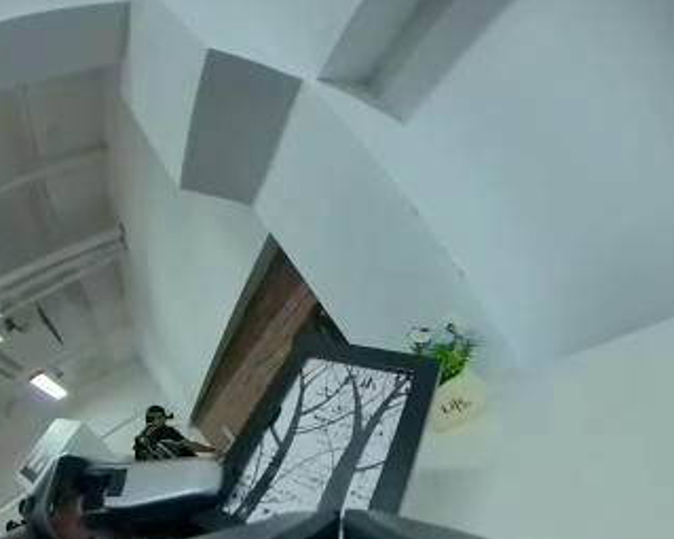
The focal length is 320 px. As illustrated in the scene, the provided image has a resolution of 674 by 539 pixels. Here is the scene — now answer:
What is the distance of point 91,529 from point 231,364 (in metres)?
2.124

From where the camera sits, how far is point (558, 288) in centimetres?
58.1

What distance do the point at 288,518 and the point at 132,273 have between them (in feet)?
10.512

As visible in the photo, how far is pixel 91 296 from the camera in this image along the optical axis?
3.048 metres

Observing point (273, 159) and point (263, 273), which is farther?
point (263, 273)

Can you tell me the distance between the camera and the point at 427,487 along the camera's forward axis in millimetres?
356

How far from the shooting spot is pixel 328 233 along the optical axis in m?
0.747

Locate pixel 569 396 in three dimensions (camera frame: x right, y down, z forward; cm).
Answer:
(31.6, 15.3, 34.6)

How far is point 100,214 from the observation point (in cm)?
239.3

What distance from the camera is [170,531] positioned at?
141 millimetres

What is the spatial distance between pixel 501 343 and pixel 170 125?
0.916m

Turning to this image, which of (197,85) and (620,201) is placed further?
(197,85)

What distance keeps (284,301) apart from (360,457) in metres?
1.215

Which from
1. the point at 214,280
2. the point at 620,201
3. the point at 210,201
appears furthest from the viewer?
the point at 214,280

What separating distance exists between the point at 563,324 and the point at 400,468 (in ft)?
2.055

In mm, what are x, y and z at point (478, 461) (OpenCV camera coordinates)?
(189, 244, 343)

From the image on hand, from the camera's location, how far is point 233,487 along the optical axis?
153mm

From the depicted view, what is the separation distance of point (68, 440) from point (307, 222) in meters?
0.672

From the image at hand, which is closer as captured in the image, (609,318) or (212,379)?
(609,318)

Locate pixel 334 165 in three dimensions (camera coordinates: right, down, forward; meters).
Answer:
(-0.005, -0.213, 0.671)

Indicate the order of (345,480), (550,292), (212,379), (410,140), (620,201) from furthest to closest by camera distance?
(212,379) → (410,140) → (550,292) → (620,201) → (345,480)

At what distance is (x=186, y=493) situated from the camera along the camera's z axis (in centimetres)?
13.5

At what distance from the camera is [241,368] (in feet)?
6.629
